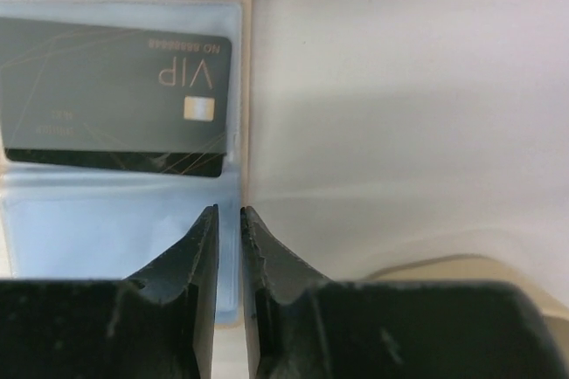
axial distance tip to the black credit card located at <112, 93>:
3 cm.
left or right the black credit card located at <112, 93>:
Left.
